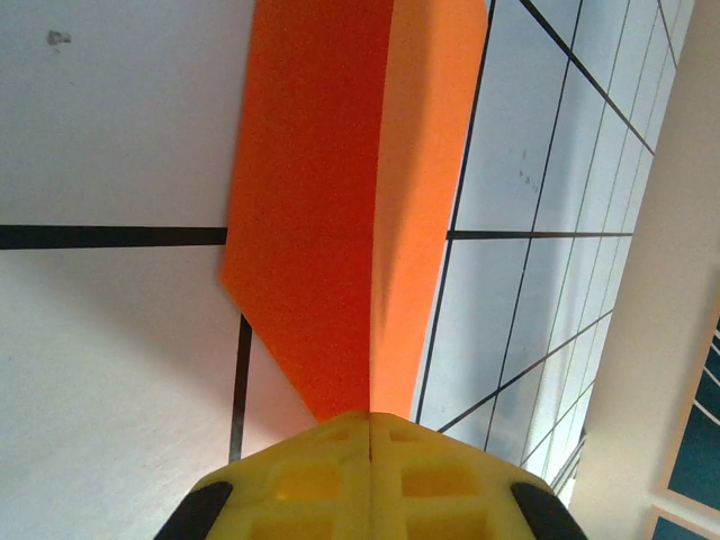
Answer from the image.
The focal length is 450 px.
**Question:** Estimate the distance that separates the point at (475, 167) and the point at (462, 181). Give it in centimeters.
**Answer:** 1.1cm

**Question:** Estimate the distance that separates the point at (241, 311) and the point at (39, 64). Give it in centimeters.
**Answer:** 6.1cm

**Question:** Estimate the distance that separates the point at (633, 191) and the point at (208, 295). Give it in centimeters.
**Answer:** 53.4cm

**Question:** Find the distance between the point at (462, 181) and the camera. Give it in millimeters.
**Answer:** 181mm

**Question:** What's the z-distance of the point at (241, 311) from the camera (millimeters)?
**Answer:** 108mm

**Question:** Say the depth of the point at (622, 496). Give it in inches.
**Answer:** 25.3in

